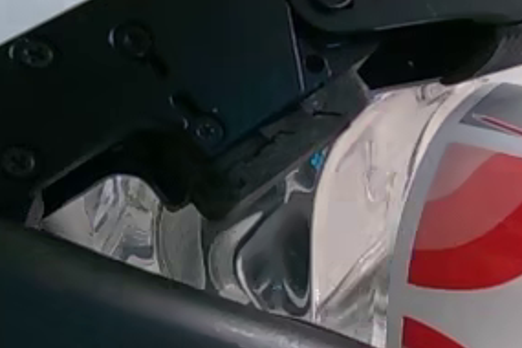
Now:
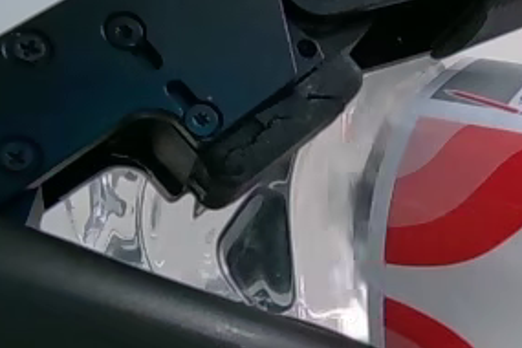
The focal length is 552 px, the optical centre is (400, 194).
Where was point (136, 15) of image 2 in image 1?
on the gripper
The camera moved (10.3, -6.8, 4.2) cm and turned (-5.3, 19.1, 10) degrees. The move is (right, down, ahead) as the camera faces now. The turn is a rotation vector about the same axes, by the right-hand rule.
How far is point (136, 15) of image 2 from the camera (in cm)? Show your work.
Match in image 1: it moves with the camera, so can't triangulate
Estimated depth ≈ 6.5 cm
